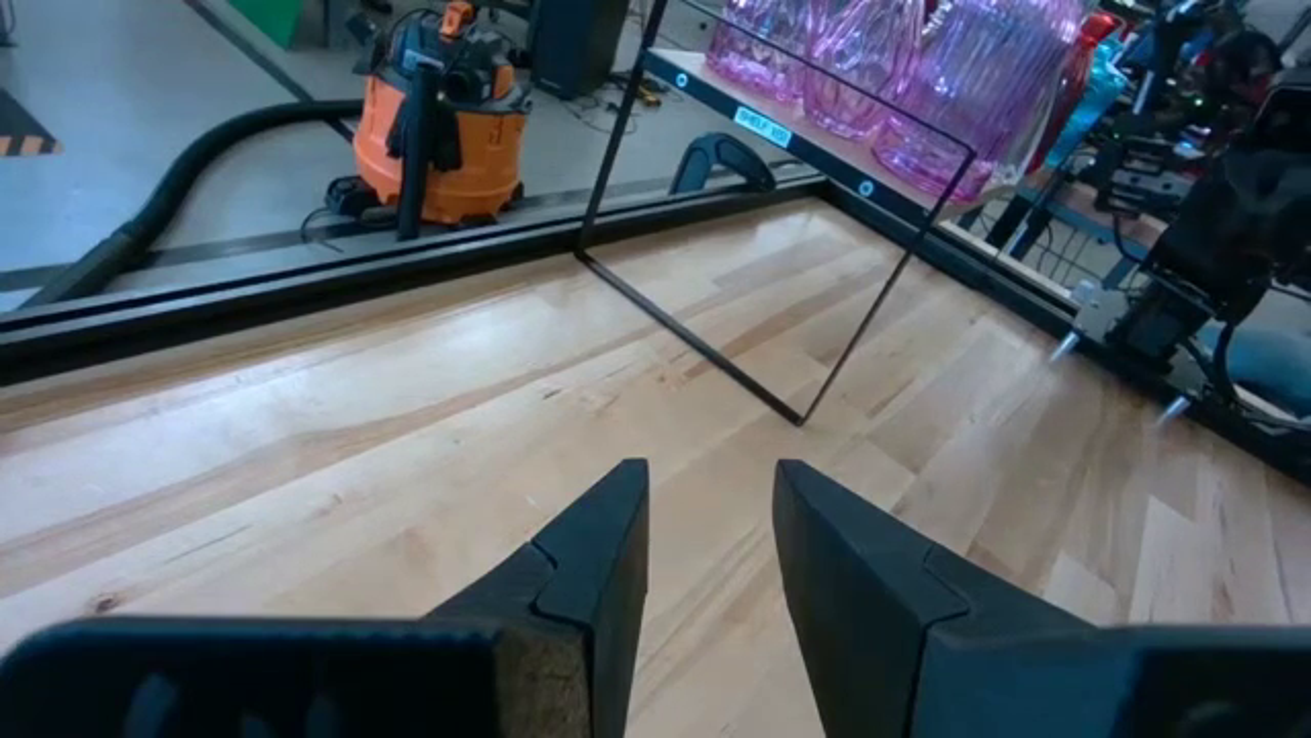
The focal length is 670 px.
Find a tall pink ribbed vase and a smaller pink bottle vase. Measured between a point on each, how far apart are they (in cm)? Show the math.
Tall pink ribbed vase: at (976, 85), depth: about 32.8 cm
Smaller pink bottle vase: at (867, 39), depth: about 35.3 cm
Difference across the image: about 5.8 cm
Depth difference = 35.3 - 32.8 = 2.5 cm
Total distance = sqrt(difference across the image^2 + depth difference^2) = sqrt(5.8^2 + 2.5^2) = 6.3 cm
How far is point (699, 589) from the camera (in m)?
0.288
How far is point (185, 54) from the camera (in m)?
2.462
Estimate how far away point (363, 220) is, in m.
1.966
